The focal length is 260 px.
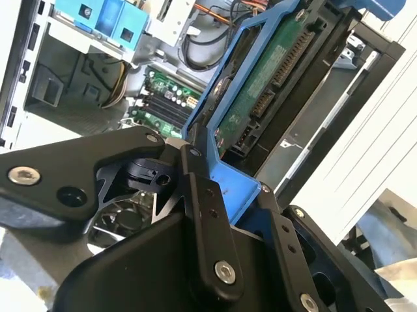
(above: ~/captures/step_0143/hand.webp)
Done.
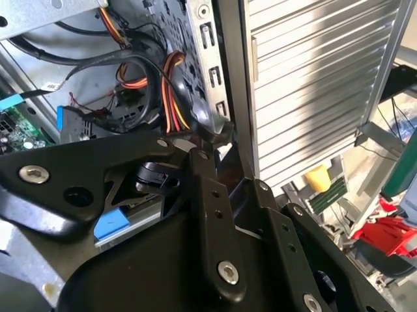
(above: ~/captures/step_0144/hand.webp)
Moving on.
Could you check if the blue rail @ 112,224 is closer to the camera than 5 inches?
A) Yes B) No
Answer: B
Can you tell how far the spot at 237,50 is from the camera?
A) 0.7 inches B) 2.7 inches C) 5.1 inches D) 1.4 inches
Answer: C
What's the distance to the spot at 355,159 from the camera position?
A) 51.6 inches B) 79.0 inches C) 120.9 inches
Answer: B
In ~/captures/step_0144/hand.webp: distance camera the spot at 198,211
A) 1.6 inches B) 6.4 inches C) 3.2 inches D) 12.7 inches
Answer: C
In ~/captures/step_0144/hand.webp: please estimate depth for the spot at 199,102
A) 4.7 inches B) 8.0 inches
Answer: B
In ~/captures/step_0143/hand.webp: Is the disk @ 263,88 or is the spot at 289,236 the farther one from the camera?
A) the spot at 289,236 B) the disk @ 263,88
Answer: B
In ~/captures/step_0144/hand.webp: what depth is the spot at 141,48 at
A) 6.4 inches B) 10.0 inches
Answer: B
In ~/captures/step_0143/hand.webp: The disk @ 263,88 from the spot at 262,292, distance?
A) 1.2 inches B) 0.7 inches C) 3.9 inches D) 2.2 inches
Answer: C
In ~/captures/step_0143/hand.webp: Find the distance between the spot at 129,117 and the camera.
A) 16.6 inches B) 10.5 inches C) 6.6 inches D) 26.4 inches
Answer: A
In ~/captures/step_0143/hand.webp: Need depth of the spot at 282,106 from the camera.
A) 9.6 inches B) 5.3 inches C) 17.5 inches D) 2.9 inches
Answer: B
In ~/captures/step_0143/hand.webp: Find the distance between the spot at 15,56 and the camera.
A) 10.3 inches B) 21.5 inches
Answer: A
